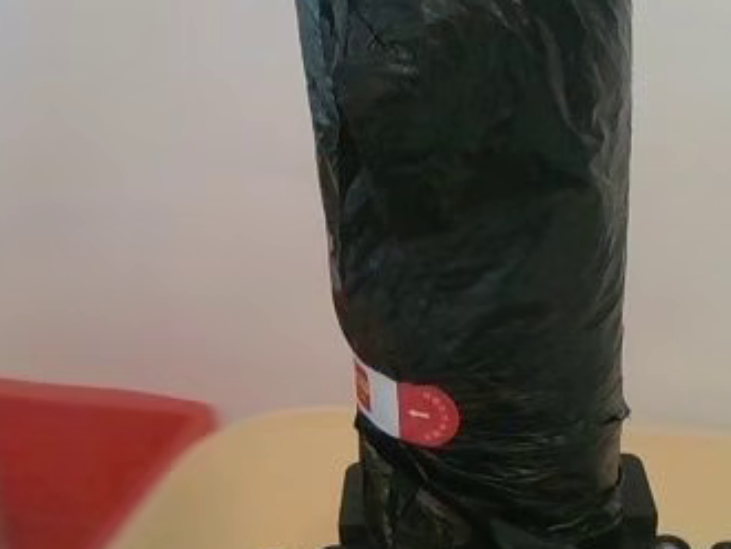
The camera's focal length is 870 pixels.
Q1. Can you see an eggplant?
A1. No.

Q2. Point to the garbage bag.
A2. x=468, y=273

